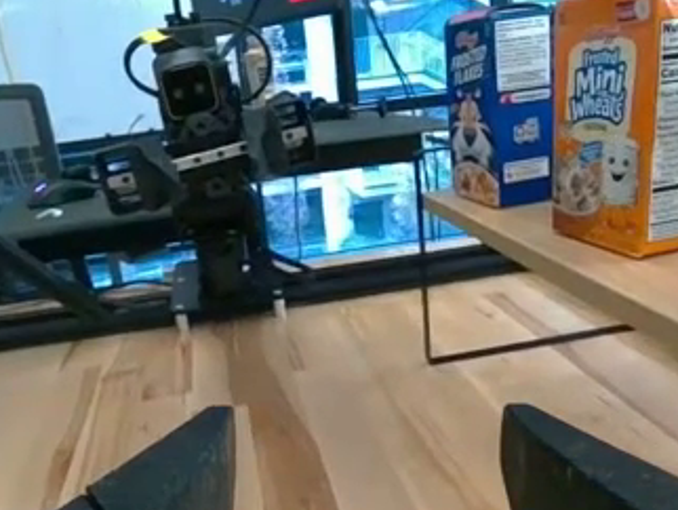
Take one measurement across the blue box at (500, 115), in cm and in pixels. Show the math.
Actual size ≈ 12.1 cm
Opposite edges: (500, 9), (500, 205)
Size in pixels = 205 - 9 = 196 px
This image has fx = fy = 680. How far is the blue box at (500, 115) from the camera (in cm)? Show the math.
Distance from the camera = focal length × actual size / size in pixels = 680 × 12.1 / 196 = 42.0 cm
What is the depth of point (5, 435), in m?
0.552
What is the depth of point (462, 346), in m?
0.619
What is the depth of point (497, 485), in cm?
41.6
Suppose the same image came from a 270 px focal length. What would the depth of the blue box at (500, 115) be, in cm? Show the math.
Distance from the camera = focal length × actual size / size in pixels = 270 × 12.1 / 196 = 16.7 cm
